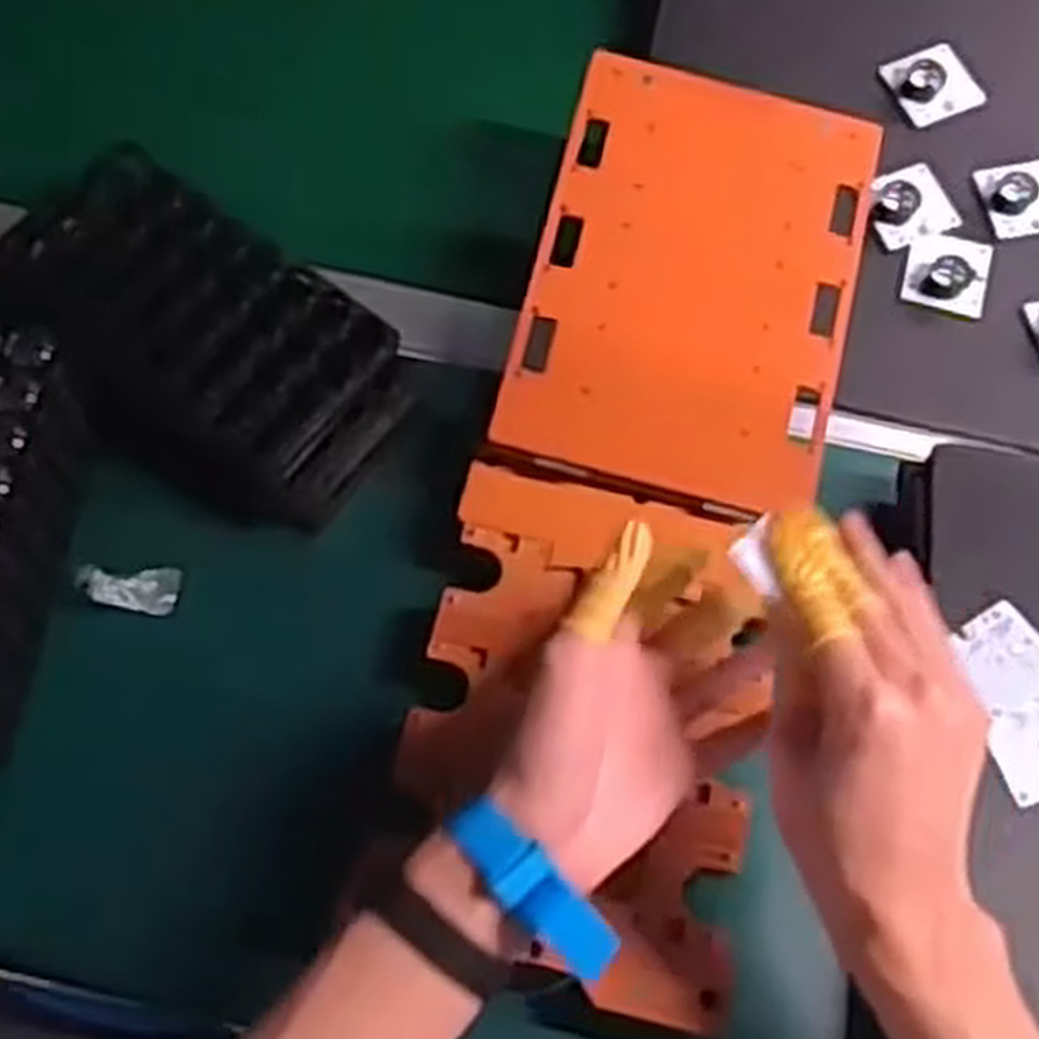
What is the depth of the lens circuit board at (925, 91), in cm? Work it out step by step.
Edge pixels: (892, 101), (970, 71)
Actual size ≈ 5.0 cm
Size in pixels = √((970 - 892)² + (101 - 71)²) = 84 px
Focal length ≈ 1320 px
Distance from the camera = focal length · actual size / size in pixels = 1320 · 5.0 / 84 = 78.6 cm
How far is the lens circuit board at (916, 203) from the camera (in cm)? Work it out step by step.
Edge pixels: (870, 226), (948, 197)
Actual size ≈ 4.8 cm
Size in pixels = √((948 - 870)² + (226 - 197)²) = 83 px
Distance from the camera = focal length · actual size / size in pixels = 1320 · 4.8 / 83 = 76.3 cm
